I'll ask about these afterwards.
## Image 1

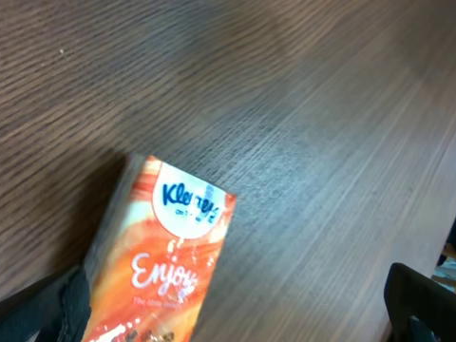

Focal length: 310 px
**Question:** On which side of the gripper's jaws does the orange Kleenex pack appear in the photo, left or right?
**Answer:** left

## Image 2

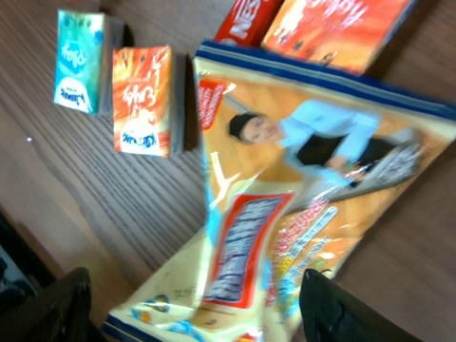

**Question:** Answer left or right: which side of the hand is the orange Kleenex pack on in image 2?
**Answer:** left

